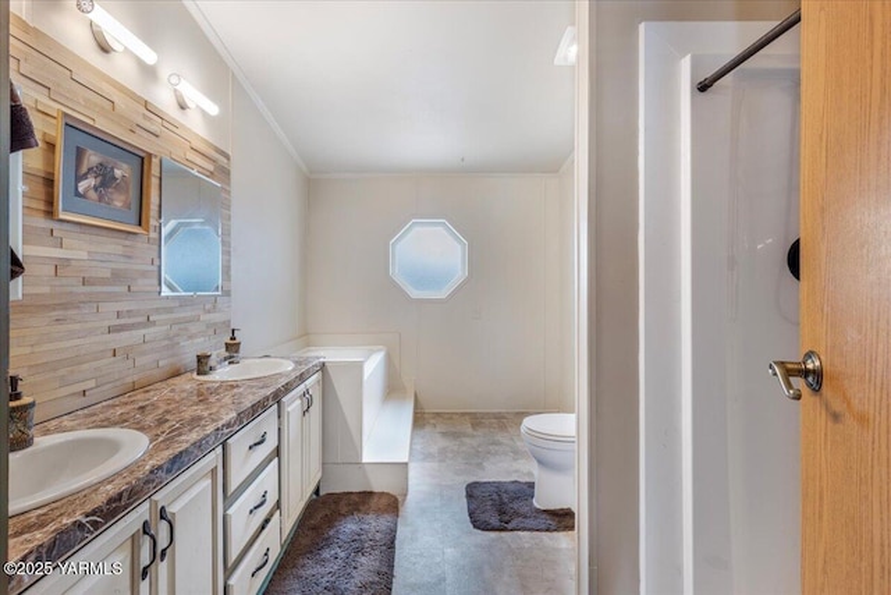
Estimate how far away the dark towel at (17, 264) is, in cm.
88.0
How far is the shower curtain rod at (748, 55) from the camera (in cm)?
97.9
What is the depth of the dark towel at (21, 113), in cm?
89.3
